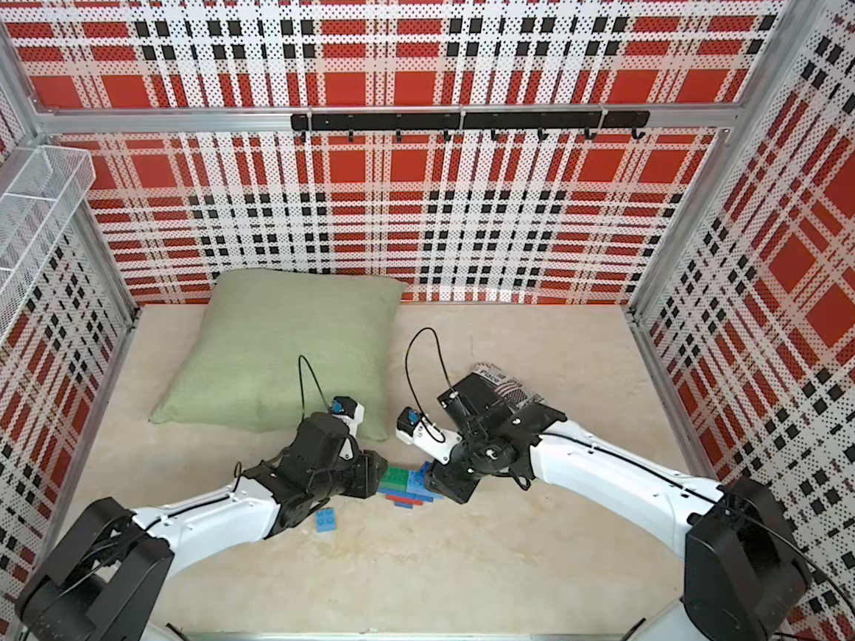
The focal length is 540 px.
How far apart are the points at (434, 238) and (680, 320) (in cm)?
54.1
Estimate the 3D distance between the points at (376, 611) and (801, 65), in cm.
105.6
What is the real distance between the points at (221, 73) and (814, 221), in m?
0.936
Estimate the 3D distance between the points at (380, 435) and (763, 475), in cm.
64.6
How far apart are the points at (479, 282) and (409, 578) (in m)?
0.700
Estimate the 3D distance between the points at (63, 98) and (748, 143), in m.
1.165
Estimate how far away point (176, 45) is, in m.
0.840
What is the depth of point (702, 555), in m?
0.440
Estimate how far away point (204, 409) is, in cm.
94.7
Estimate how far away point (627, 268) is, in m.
1.202
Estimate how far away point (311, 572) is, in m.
0.866
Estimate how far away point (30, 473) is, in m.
0.918
